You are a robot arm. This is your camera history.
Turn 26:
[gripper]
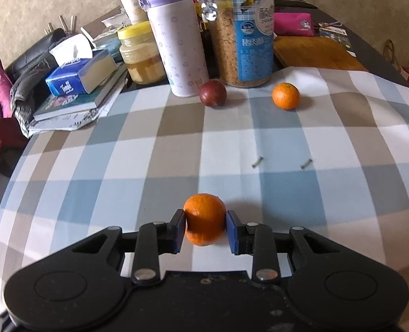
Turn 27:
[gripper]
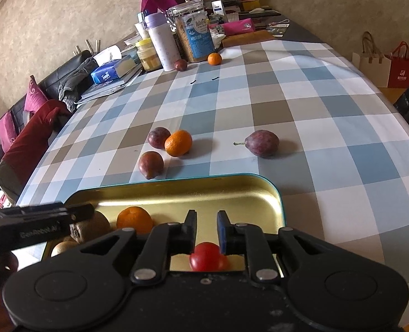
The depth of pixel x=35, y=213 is 123 mm.
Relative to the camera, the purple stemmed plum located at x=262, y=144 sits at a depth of 240 mm.
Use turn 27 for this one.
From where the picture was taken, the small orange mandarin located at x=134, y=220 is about 209 mm away.
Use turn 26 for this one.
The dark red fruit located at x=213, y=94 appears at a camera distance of 262 mm.
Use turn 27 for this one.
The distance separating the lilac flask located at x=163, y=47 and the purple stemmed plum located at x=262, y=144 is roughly 464 mm.
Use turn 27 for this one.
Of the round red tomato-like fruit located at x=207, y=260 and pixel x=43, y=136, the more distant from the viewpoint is pixel x=43, y=136.
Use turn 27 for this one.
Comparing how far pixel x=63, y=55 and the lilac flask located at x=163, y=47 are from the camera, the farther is pixel x=63, y=55.
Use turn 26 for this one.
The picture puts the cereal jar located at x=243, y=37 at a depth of 226 mm.
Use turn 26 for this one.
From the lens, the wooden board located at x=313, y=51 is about 317 mm away.
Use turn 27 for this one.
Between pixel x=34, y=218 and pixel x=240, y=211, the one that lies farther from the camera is pixel x=240, y=211.
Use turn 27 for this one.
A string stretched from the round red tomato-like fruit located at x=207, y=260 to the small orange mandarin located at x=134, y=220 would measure 92 mm.
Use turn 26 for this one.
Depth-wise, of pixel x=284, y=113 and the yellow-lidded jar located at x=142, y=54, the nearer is pixel x=284, y=113.
